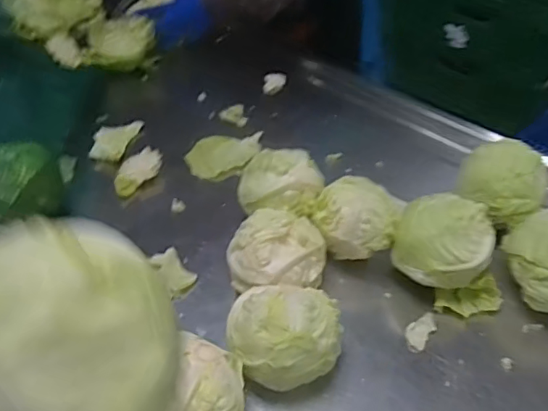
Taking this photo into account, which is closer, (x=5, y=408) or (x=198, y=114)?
(x=5, y=408)

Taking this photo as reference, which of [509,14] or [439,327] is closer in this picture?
[439,327]

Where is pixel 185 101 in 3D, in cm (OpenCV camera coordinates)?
(-15.9, -18.8, 98.8)

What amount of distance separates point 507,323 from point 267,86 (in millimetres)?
614

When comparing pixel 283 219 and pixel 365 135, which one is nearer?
pixel 283 219

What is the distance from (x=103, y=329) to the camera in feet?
0.69

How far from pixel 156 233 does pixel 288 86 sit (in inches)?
17.63

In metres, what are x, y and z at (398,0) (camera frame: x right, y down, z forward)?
(0.494, -0.815, 2.134)

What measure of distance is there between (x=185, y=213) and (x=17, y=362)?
0.60 metres

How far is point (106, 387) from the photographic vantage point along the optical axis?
204 mm

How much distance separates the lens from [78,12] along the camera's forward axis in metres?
1.30

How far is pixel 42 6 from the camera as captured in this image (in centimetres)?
123.9

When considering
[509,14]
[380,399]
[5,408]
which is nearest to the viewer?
[5,408]

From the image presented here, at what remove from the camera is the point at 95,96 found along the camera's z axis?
99.1cm

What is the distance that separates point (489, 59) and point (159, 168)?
1643 mm

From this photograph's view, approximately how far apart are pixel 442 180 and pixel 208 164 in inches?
14.64

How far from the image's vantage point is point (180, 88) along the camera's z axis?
3.375ft

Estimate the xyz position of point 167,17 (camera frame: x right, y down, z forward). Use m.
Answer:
(-0.206, -0.363, 1.053)

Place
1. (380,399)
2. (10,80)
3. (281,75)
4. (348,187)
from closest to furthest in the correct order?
(380,399) < (348,187) < (10,80) < (281,75)

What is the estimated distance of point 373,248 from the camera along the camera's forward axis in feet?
2.20

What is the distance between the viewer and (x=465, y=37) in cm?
198.9

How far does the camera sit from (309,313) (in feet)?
1.82

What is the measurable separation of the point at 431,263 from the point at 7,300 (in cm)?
51.6
